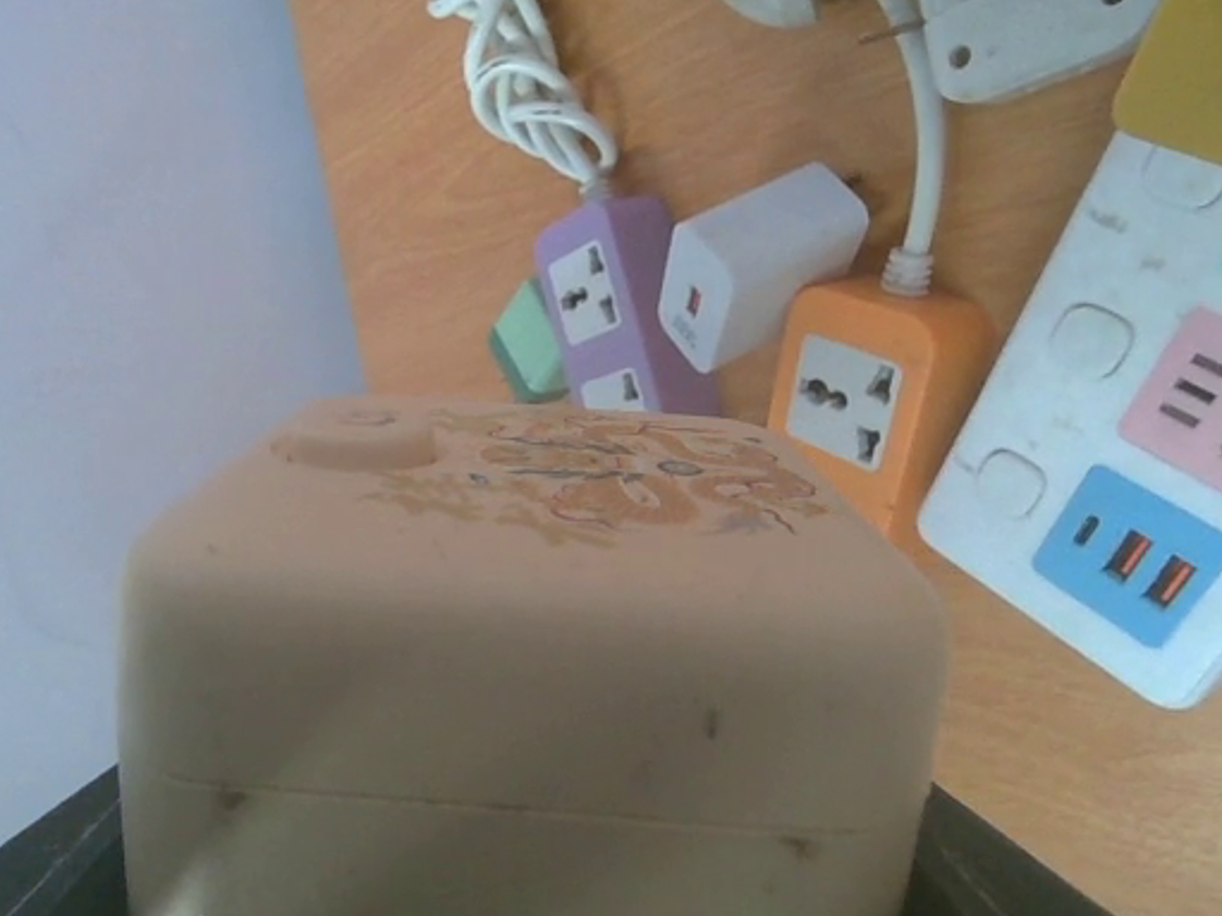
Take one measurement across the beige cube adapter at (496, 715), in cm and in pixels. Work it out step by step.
Actual size ≈ 5.1 cm
Edge pixels: (120, 715), (936, 715)
Size in pixels = 936 - 120 = 816 px
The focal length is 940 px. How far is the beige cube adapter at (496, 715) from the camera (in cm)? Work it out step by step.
Distance from the camera = focal length × actual size / size in pixels = 940 × 5.1 / 816 = 5.9 cm
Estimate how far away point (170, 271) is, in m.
0.592
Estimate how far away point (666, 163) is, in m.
0.356
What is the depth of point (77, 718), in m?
0.556
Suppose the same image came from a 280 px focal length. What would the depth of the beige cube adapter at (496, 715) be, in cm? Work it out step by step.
Distance from the camera = focal length × actual size / size in pixels = 280 × 5.1 / 816 = 1.8 cm
